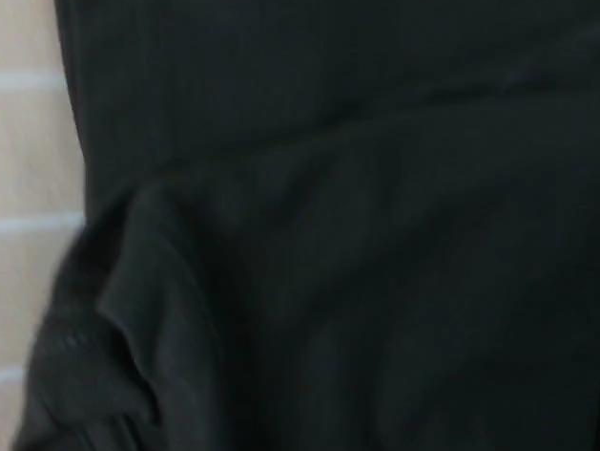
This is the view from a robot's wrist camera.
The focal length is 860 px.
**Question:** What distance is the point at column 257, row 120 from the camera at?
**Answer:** 25.1 centimetres

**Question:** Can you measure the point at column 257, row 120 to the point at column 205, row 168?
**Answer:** 2.1 centimetres

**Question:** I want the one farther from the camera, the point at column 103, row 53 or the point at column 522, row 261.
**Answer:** The point at column 522, row 261

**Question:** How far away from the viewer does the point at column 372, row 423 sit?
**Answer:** 26.4 centimetres

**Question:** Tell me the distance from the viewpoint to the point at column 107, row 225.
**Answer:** 23.8 centimetres

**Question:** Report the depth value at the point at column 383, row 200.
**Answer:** 26.3 centimetres

